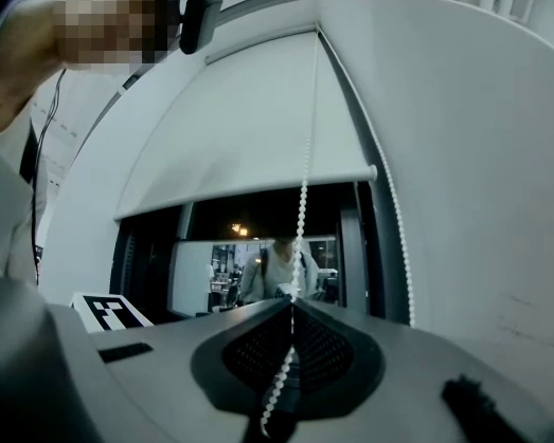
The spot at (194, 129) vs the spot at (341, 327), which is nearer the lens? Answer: spot at (341, 327)
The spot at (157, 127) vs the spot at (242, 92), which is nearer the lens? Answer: spot at (242, 92)
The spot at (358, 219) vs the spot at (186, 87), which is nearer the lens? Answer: spot at (358, 219)
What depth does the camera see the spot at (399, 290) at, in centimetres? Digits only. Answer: 16.1
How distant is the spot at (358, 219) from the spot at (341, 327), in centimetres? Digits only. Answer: 21.2
